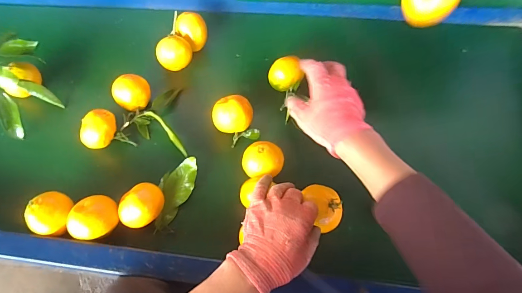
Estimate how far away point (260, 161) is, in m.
0.453
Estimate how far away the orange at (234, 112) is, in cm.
50.8
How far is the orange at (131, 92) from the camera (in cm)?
52.6
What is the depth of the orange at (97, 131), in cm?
50.3
